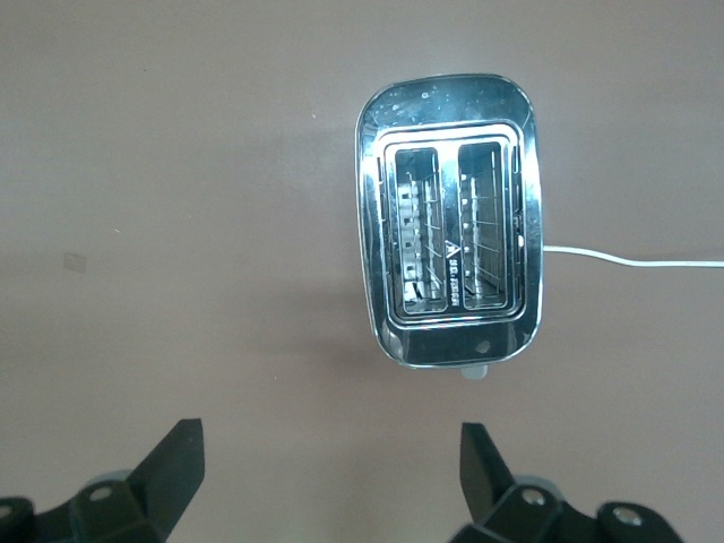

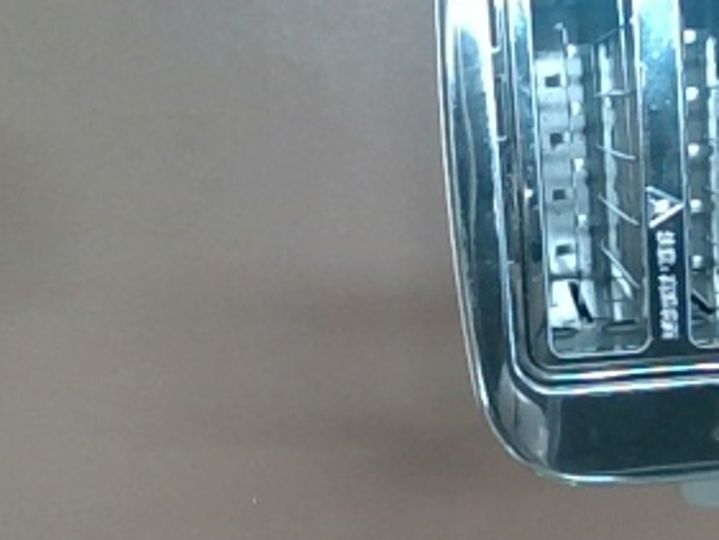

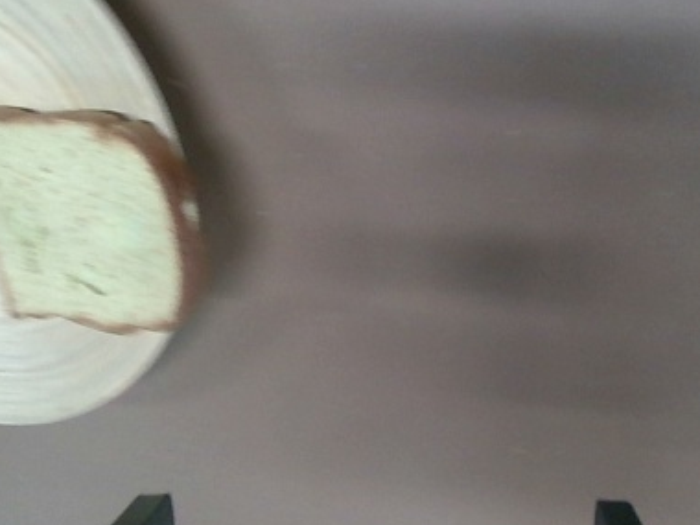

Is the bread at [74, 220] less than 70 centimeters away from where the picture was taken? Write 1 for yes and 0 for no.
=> 1
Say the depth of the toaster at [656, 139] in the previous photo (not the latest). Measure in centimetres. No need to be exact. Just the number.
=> 36
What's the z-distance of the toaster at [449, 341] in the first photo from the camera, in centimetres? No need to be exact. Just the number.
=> 39
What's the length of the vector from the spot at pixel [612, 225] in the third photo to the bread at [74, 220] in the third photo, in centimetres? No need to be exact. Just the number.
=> 27
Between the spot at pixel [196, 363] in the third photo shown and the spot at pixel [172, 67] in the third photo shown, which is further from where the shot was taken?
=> spot at pixel [196, 363] in the third photo shown
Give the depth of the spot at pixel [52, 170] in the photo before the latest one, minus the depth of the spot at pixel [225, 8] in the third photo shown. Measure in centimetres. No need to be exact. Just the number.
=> 21
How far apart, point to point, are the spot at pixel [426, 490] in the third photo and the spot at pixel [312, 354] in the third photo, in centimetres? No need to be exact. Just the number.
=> 11
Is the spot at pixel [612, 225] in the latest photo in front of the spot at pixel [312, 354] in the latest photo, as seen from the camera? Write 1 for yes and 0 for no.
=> 1
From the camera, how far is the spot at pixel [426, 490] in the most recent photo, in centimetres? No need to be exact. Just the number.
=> 44
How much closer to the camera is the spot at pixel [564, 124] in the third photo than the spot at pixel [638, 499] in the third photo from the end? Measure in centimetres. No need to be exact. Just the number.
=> 27
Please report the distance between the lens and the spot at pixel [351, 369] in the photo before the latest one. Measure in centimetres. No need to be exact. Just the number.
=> 57
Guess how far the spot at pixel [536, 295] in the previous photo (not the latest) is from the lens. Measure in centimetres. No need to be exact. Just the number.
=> 37
